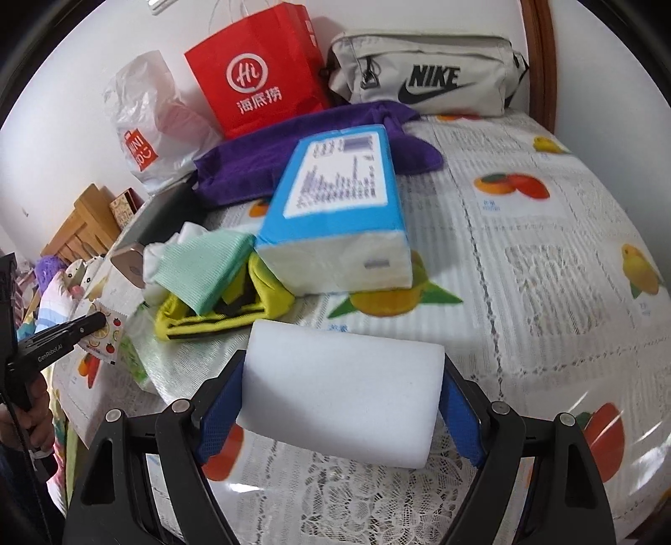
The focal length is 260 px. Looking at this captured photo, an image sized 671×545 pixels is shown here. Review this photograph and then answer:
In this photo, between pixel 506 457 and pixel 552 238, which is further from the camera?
pixel 552 238

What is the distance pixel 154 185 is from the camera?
471 millimetres

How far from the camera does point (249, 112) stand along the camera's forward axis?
1.325 feet

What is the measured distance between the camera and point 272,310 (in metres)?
0.159

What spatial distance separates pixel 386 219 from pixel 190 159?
0.513 meters

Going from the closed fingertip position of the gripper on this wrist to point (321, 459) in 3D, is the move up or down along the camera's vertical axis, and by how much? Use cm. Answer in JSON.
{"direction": "down", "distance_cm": 5.5}

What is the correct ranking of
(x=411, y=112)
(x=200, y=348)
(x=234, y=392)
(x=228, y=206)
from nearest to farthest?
(x=234, y=392), (x=200, y=348), (x=228, y=206), (x=411, y=112)

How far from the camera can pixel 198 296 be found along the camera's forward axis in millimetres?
160

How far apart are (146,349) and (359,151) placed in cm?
22.5

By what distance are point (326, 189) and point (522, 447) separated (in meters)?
0.167

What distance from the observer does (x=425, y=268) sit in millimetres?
175

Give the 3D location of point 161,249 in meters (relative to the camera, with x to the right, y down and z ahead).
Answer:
(-0.145, -0.029, 0.170)

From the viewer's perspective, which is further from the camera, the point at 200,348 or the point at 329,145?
the point at 329,145

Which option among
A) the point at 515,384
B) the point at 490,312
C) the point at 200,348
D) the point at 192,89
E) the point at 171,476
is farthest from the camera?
the point at 192,89

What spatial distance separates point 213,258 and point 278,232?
63mm

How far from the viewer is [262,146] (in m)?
0.410

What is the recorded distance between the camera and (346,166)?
172 mm

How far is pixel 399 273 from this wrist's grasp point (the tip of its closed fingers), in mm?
63

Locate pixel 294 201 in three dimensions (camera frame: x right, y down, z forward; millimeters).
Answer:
(-30, -54, 160)

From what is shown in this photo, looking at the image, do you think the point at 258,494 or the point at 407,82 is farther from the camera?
the point at 407,82

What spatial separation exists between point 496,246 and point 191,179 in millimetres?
447

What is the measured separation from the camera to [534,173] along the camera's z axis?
21.3 cm

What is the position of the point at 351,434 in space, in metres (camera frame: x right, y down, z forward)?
(0.004, 0.056, 0.085)

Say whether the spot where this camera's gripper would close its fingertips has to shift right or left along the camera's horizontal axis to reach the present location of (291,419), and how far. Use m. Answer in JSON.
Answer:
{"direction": "left", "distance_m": 0.020}

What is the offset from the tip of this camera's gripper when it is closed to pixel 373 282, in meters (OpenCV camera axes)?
(0.020, -0.038, 0.037)

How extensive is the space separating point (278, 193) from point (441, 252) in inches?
4.98

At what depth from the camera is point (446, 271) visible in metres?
0.169
